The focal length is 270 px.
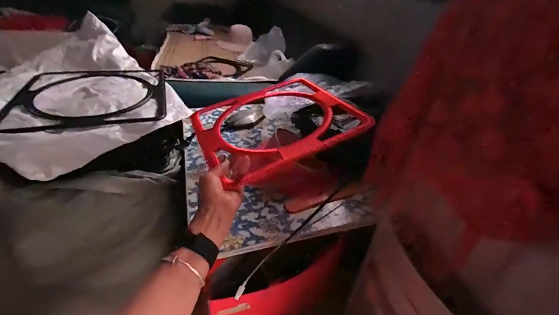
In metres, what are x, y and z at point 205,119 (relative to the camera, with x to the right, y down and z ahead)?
(-0.263, -0.134, 0.950)

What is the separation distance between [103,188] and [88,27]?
23.48 inches

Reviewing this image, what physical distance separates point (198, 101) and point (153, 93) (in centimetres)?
38.3

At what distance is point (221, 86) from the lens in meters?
1.156

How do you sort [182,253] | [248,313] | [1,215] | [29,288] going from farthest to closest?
[248,313]
[29,288]
[1,215]
[182,253]

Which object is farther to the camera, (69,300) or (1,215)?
(69,300)

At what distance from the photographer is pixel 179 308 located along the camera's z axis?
312 millimetres

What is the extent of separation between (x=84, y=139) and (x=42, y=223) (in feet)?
0.682

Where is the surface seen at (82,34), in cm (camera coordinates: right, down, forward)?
(-63.1, -39.5, 86.1)

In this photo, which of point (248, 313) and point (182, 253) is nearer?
point (182, 253)

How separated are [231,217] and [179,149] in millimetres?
440

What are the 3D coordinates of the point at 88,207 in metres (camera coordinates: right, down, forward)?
(-0.437, 0.115, 0.615)

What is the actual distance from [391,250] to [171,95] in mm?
659

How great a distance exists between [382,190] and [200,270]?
42.7cm

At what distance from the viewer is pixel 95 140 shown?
1.793 feet

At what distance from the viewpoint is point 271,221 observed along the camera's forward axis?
1.938 ft

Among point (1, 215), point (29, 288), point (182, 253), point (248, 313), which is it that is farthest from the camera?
point (248, 313)

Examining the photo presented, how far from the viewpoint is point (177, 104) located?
69.2 centimetres

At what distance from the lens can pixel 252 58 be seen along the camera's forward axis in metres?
1.846

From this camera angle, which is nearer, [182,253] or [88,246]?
[182,253]

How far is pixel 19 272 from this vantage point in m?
0.580

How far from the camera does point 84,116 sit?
596mm

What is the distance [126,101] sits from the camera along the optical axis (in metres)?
0.658
